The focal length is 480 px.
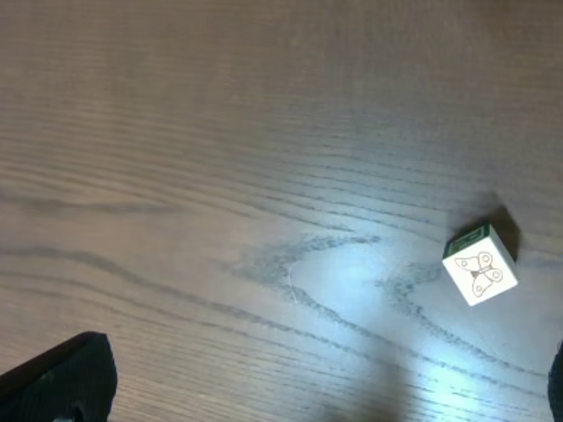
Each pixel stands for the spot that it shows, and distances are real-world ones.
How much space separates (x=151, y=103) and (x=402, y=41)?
0.179 m

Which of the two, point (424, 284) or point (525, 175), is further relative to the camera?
point (424, 284)

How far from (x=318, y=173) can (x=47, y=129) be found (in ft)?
0.730

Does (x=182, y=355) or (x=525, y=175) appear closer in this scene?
(x=525, y=175)

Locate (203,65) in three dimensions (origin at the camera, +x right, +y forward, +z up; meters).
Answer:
(-0.052, 0.320, 0.097)

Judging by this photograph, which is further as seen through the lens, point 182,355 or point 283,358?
point 182,355

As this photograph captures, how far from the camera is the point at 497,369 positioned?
0.948 feet

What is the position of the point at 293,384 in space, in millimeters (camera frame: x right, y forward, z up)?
(10, 351, -126)

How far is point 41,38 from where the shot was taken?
1.202ft

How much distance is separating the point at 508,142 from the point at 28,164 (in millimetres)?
359

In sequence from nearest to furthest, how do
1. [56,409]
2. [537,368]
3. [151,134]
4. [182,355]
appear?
[56,409] < [537,368] < [151,134] < [182,355]

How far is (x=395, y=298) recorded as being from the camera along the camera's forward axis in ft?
1.000

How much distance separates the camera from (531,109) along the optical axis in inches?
9.77

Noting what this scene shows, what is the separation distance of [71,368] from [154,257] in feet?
0.957

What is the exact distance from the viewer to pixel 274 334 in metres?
0.347

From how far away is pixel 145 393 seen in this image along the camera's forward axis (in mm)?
408

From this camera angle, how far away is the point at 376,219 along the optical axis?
29.8 centimetres

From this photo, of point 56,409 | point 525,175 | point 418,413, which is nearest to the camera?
point 56,409

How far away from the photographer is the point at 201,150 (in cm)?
33.5

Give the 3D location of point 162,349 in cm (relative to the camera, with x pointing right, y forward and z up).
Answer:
(-9.3, 39.1, -10.9)

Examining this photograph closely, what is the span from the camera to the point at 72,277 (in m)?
0.410

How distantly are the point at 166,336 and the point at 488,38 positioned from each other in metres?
0.312

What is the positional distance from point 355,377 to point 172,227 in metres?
0.169
